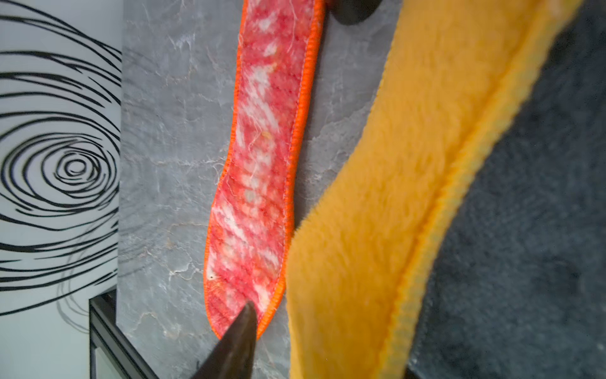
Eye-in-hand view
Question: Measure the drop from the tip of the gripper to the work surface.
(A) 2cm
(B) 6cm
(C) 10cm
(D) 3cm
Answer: D

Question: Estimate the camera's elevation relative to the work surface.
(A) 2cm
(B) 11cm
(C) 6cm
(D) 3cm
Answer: B

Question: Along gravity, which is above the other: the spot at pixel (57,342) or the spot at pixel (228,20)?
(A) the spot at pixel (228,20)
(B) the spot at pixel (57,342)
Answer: B

